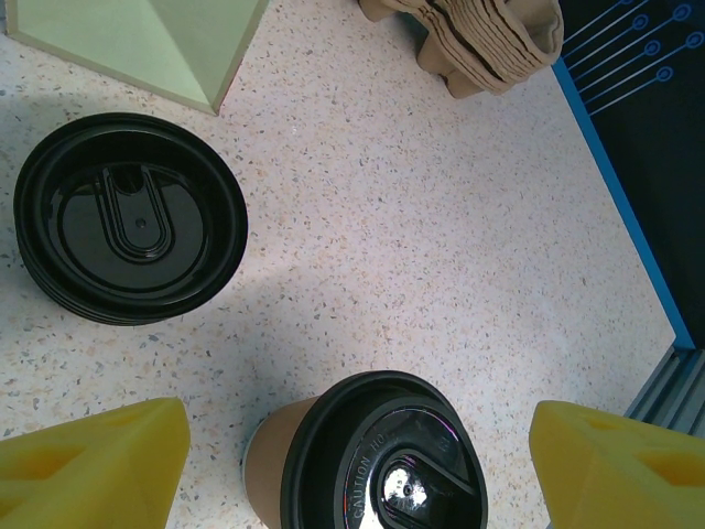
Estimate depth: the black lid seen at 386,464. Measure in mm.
154mm
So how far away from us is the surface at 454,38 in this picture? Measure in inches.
14.1in
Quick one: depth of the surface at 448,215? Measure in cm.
37.2cm
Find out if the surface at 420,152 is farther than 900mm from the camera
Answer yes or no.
no
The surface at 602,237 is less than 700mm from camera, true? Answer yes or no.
yes
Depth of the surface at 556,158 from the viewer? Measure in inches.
20.0in
